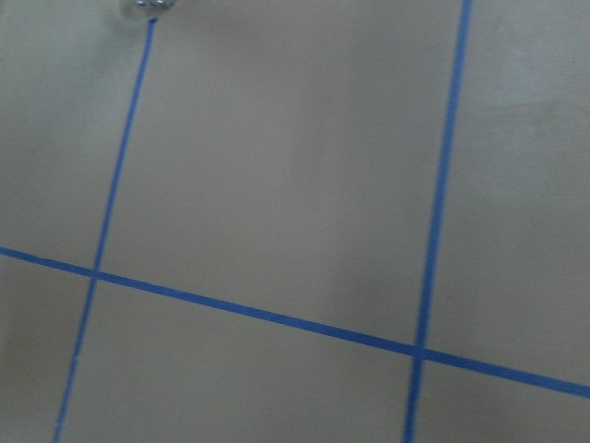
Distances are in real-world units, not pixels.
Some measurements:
Calculate the distance from point [237, 353] to point [334, 363].

10.7 cm

Point [242, 155]: less than 21 cm from camera? (Y/N)

N

How far off is point [124, 427] from point [34, 142]?

41.3 cm

I want to know how far point [237, 353] is from the camera.

45.9 cm

Distance from point [309, 426] to point [456, 79]?

38.5 cm

Say which is nearer to the lens: point [34, 142] or point [334, 363].

point [334, 363]

